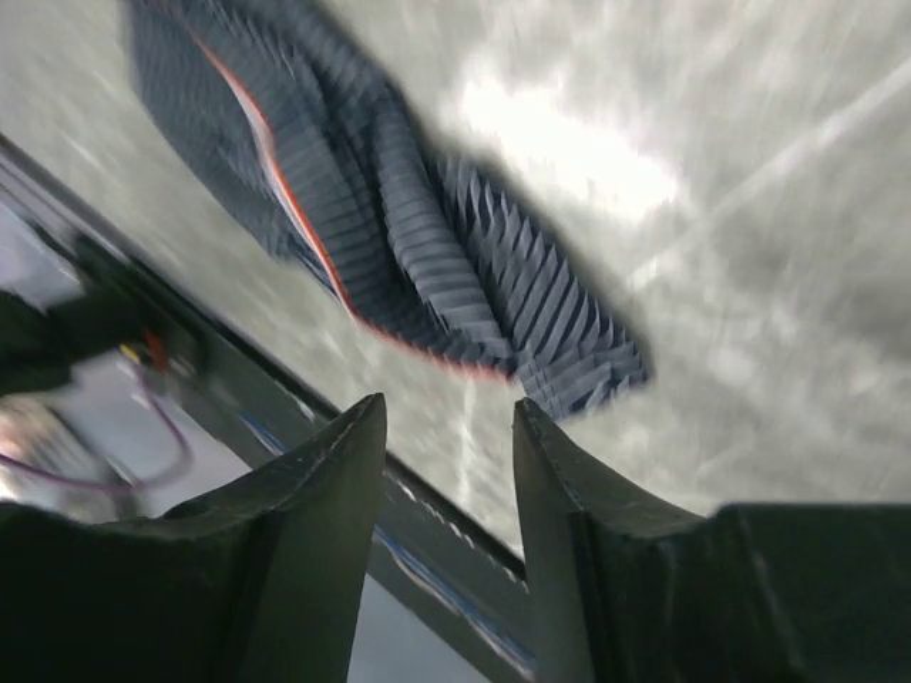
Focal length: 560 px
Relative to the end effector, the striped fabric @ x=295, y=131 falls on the left.
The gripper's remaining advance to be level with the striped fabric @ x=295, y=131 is 15.0 centimeters.
